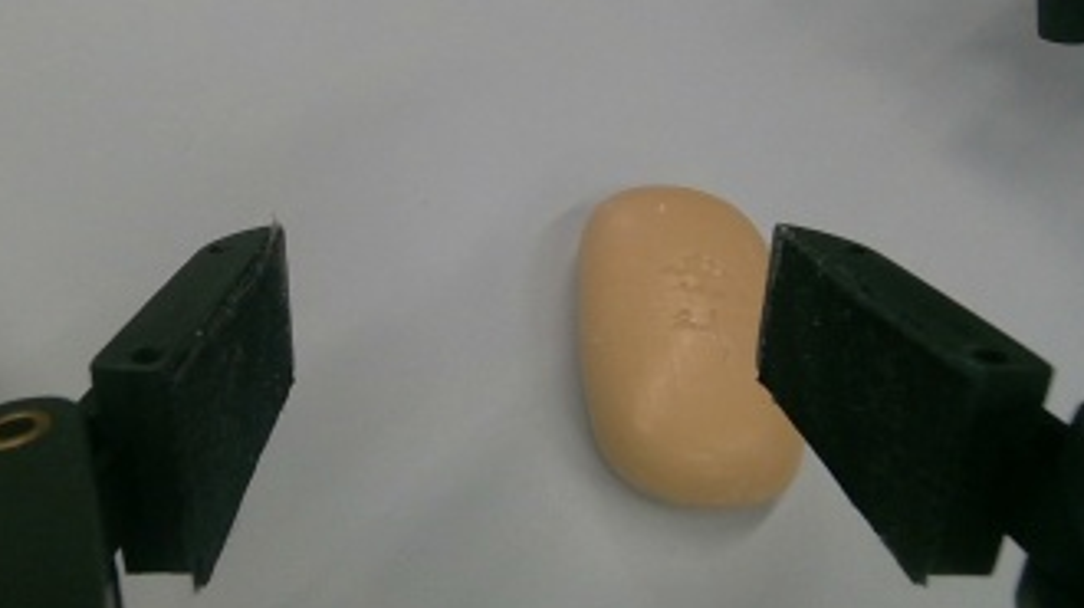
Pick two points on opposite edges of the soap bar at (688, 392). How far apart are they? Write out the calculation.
True size ≈ 8.5 cm
Edges: (652, 189), (708, 503)
Apparent size = sqrt((708 - 652)^2 + (503 - 189)^2) = 319 px
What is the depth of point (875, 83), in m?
0.270
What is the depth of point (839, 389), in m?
0.083
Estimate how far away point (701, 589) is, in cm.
16.5
